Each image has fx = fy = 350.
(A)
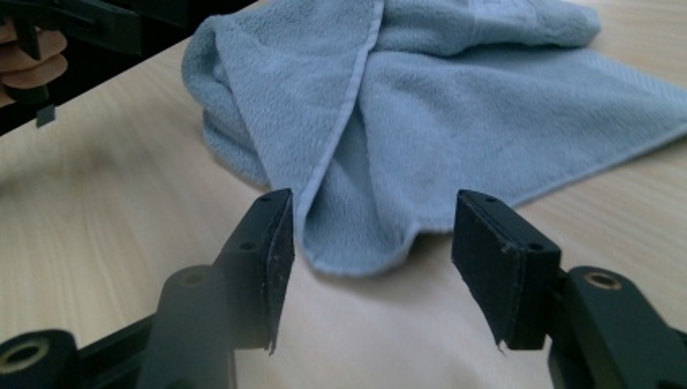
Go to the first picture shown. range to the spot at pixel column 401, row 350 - 15.4 centimeters
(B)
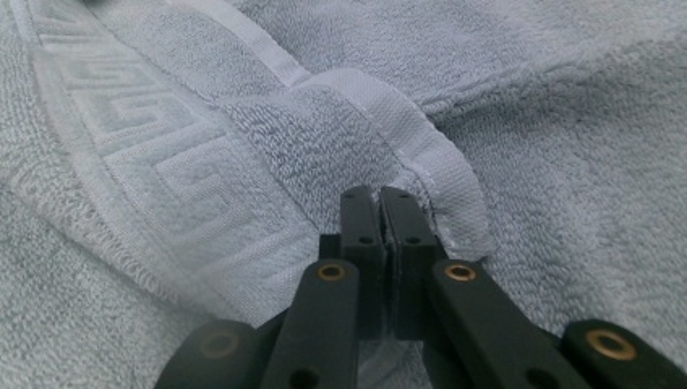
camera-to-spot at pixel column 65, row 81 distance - 16.5 centimeters
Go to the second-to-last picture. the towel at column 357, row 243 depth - 18.7 centimeters
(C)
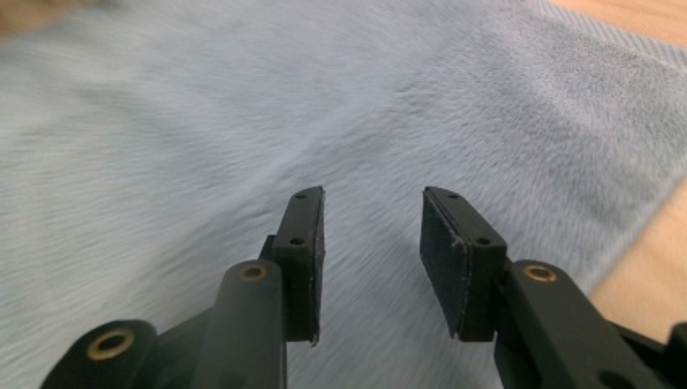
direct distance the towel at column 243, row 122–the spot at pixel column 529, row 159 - 13.1 centimeters
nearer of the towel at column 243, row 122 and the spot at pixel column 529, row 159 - The spot at pixel column 529, row 159
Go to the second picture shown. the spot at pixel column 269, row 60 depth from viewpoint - 17.2 centimeters
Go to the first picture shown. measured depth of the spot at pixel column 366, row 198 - 19.4 centimeters
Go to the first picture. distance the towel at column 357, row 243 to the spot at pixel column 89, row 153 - 30.0 centimeters
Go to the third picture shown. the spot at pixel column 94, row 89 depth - 20.3 centimeters
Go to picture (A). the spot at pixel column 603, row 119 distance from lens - 19.7 centimeters
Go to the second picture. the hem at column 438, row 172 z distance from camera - 11.5 centimeters
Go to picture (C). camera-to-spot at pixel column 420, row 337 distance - 11.5 centimeters
